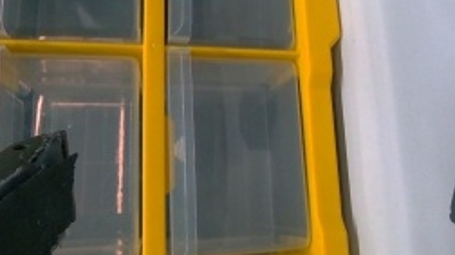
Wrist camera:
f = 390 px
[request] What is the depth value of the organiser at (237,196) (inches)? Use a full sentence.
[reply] The distance between the lens and the organiser at (237,196) is 8.7 inches.
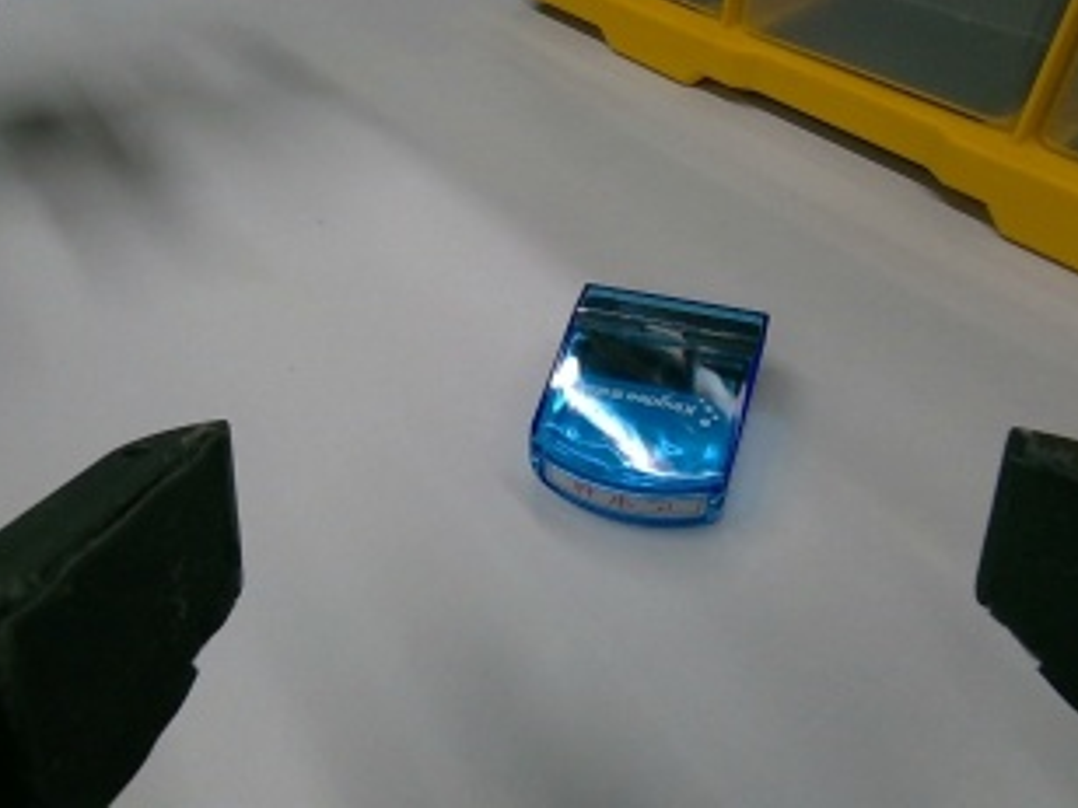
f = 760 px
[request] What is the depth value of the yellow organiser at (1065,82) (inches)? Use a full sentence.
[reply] The distance between the lens and the yellow organiser at (1065,82) is 8.4 inches.
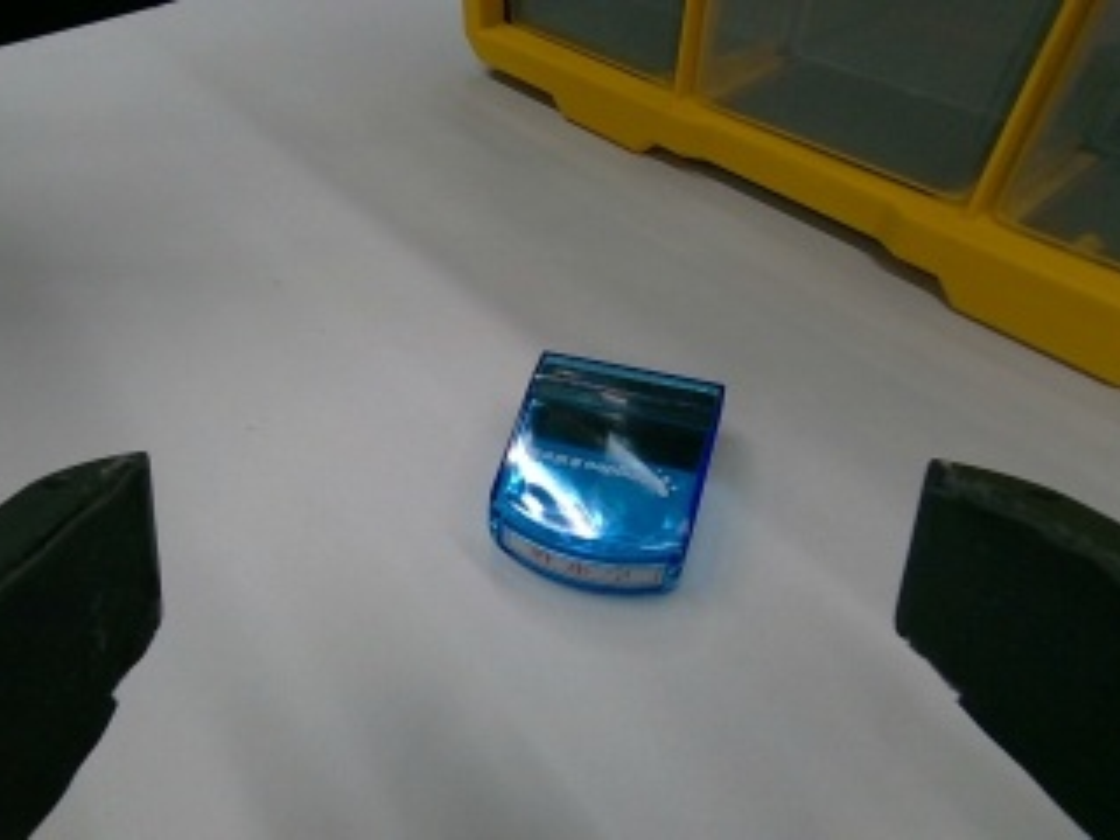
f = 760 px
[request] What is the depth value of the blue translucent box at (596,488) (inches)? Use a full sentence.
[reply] The distance between the lens and the blue translucent box at (596,488) is 7.1 inches.
